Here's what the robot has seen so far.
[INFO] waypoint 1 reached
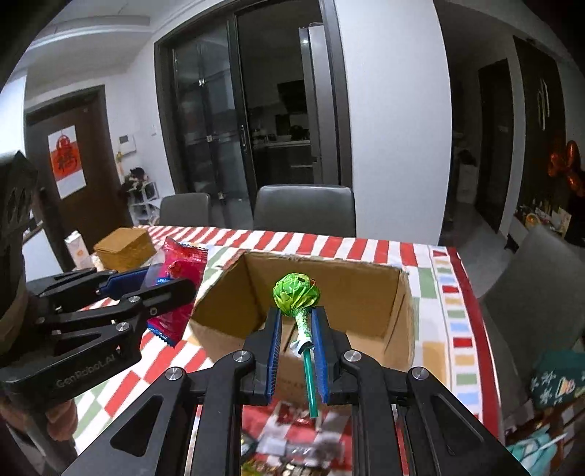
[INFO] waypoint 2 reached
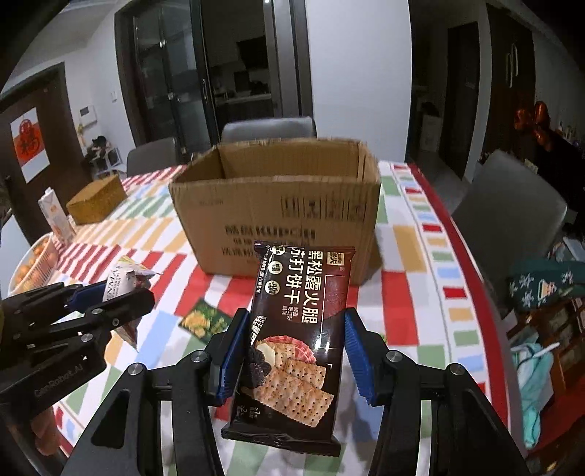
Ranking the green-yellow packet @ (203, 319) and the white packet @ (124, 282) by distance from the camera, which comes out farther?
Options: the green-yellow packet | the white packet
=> the green-yellow packet
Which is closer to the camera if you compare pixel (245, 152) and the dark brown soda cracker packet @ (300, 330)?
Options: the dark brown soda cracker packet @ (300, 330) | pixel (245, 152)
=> the dark brown soda cracker packet @ (300, 330)
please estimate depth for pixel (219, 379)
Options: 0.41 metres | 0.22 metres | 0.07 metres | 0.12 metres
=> 0.07 metres
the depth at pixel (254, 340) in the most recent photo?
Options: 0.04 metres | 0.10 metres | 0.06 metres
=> 0.10 metres
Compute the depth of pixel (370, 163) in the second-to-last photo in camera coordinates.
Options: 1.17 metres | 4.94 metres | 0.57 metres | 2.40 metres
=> 1.17 metres
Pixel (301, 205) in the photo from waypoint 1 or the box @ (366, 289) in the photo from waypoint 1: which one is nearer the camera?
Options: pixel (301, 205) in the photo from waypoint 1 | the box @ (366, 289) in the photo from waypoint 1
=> the box @ (366, 289) in the photo from waypoint 1
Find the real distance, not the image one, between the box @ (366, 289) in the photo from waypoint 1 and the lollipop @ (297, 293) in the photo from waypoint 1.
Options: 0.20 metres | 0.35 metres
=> 0.20 metres
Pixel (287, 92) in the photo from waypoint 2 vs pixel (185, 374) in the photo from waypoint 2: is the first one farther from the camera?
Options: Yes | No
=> Yes
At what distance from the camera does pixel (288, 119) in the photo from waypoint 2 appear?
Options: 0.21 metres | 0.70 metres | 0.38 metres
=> 0.70 metres
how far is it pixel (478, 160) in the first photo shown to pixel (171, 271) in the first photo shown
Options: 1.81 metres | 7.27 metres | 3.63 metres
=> 3.63 metres
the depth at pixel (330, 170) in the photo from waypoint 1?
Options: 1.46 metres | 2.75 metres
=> 1.46 metres
